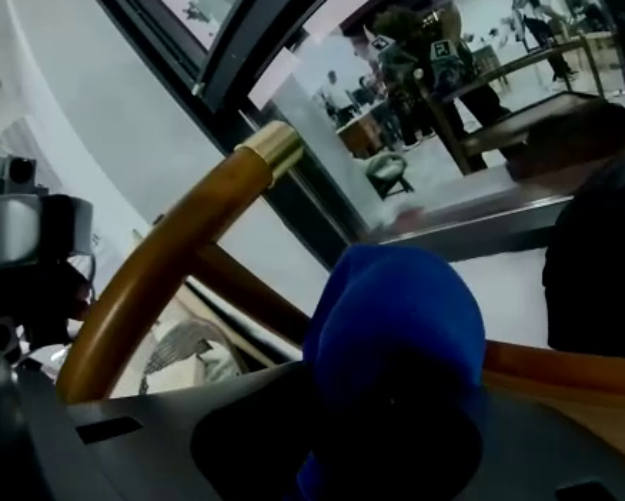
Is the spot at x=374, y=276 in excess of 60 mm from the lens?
yes

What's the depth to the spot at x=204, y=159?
It's roughly 48.0 cm from the lens.

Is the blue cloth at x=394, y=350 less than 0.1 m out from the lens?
yes

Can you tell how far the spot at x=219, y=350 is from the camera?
Maybe 65.0 cm.

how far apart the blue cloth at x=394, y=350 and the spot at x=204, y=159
Roughly 56.3 cm in a straight line.

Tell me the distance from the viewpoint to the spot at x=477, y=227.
41.4 cm, roughly.

